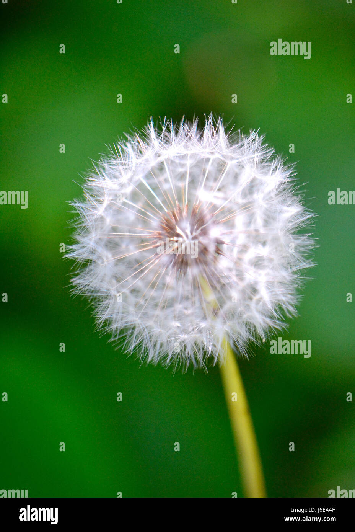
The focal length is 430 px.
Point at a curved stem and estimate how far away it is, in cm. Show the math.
Pixel: (237, 410)
Edge pixels: (204, 278), (258, 496)
Span in the image = sqrt((258 - 204)^2 + (496 - 278)^2) = 225 px
Real span ≈ 4.5 cm
Distance = focal length * real span / span in the image = 430 * 4.5 / 225 = 8.6 cm
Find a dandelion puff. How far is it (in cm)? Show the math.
Pixel: (190, 242)
Edge pixels: (145, 359), (237, 132)
Span in the image = sqrt((237 - 145)^2 + (359 - 132)^2) = 245 px
Real span ≈ 4.2 cm
Distance = focal length * real span / span in the image = 430 * 4.2 / 245 = 7.4 cm
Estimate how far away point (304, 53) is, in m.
0.09
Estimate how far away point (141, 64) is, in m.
0.09
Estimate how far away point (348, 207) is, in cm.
8.7
